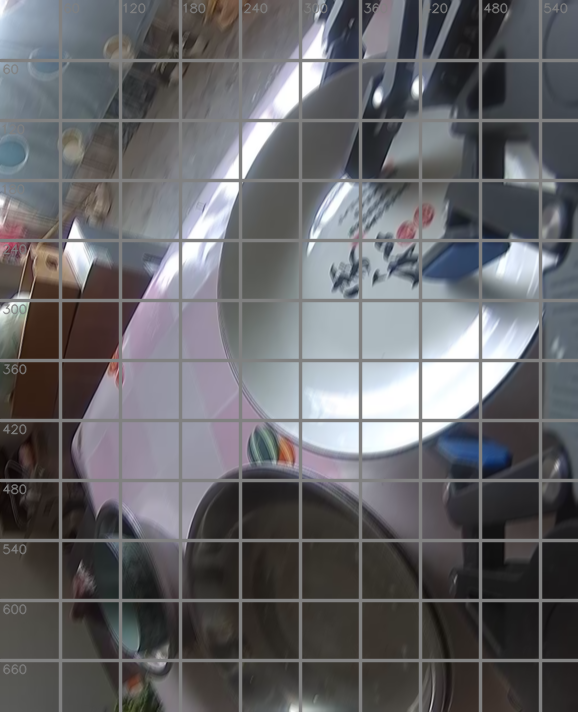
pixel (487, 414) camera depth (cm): 17.1
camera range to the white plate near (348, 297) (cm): 19.0
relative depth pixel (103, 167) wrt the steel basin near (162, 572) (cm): 186.7
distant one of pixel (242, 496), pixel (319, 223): pixel (242, 496)
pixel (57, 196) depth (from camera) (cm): 211.1
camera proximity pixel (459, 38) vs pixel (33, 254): pixel (459, 38)
